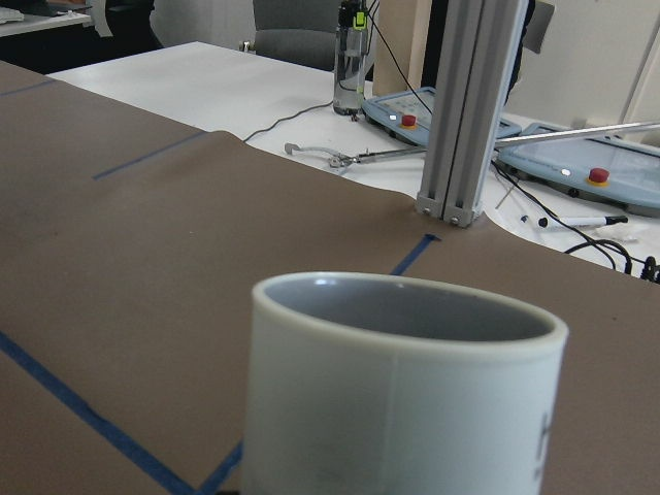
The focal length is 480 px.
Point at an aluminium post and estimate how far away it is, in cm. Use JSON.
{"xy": [464, 104], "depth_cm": 45.5}
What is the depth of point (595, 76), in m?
2.063
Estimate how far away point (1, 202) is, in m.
0.549
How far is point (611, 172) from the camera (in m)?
0.823
